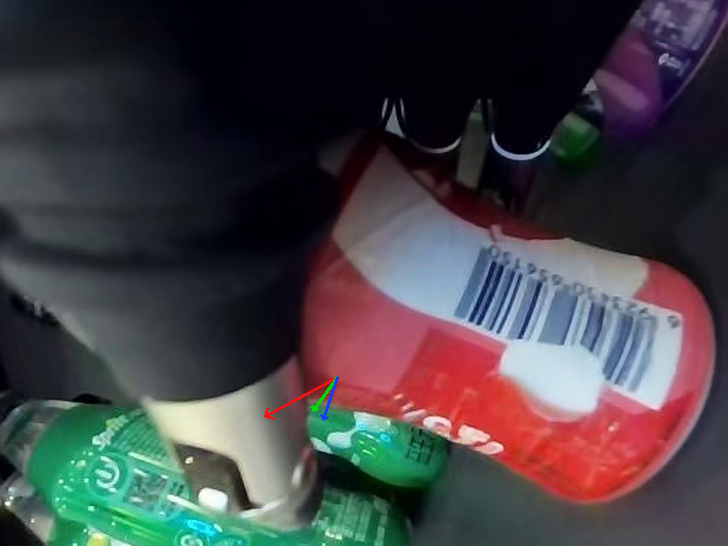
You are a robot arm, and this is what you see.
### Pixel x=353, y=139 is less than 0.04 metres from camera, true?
No.

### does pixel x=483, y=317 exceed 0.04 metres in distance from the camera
Yes.

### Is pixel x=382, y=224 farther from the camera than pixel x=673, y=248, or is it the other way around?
Pixel x=673, y=248 sits farther back.

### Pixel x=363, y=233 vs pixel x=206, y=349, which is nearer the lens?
It's pixel x=206, y=349.

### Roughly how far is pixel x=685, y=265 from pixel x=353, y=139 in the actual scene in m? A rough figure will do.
roughly 0.10 metres

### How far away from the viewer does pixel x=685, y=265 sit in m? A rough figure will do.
Depth: 0.12 metres.

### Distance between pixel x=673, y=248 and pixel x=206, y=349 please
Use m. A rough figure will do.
My estimate is 0.13 metres.

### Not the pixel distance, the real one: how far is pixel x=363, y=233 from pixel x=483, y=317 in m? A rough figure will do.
Around 0.03 metres, point to point.

